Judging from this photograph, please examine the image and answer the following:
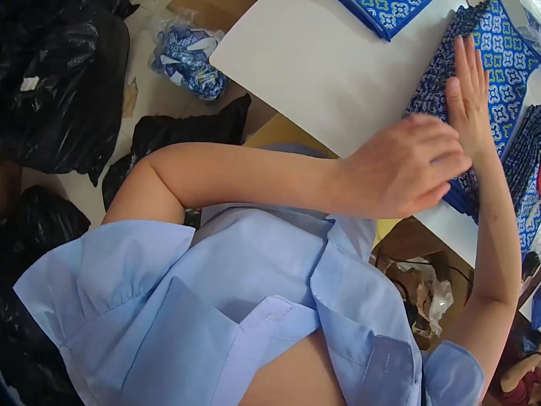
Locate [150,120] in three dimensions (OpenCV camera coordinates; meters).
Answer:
(-0.474, -0.298, 0.815)

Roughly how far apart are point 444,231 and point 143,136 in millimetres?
973

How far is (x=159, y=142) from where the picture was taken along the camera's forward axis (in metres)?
0.812

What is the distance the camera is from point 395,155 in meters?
0.176

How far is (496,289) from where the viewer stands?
18.8 centimetres

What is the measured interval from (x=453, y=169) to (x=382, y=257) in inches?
25.05

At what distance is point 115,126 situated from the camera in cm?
101.8

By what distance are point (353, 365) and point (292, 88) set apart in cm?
29.2

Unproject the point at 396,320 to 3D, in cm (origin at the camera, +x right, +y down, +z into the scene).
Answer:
(11.0, 11.1, 18.3)

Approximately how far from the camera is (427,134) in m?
0.173

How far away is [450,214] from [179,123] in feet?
2.803

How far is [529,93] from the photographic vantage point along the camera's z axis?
0.243 metres

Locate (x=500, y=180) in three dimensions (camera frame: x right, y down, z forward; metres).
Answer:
(0.264, -0.023, 0.188)

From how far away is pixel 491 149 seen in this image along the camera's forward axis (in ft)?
0.629

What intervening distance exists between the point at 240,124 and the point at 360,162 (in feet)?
2.259

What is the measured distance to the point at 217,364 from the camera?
98 millimetres

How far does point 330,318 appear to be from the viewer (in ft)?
0.515
